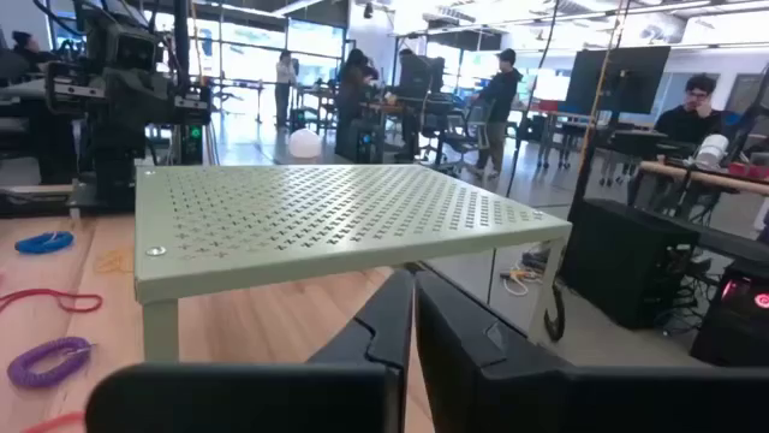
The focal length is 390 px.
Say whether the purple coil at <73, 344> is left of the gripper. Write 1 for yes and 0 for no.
1

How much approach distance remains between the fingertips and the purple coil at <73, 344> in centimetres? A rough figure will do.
Ignoring sideways offset, the purple coil at <73, 344> is ahead of the fingertips along the approach axis by 18 cm.

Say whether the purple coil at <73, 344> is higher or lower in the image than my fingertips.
In the image, the purple coil at <73, 344> appears lower than the fingertips.

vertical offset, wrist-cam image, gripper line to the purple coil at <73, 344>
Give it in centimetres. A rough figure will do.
In the end effector frame, the vertical misalignment between the approach axis and the purple coil at <73, 344> is 17 cm down.

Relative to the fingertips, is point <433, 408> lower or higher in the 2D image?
In the 2D image, point <433, 408> appears lower than the fingertips.

